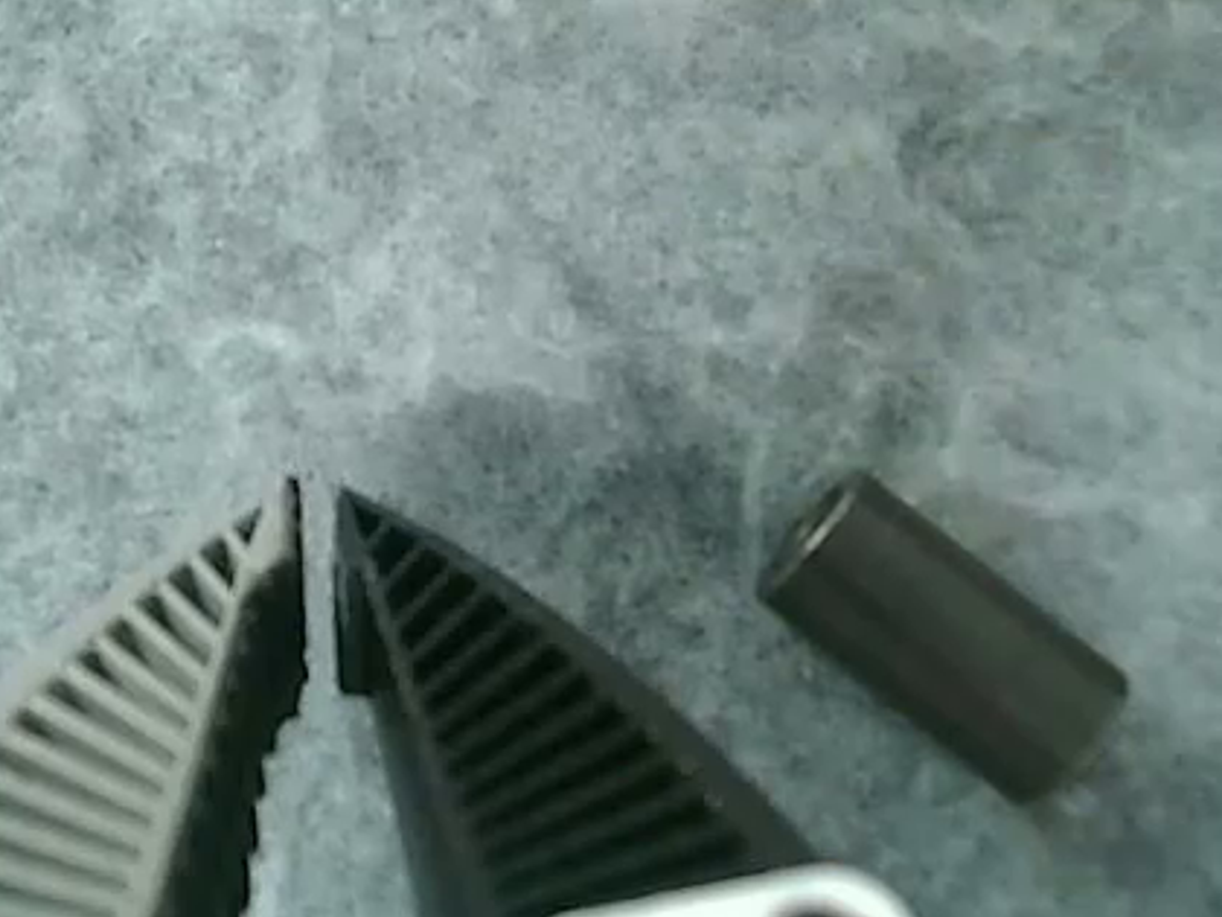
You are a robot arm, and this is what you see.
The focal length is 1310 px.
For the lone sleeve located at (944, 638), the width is 0.6 inches.
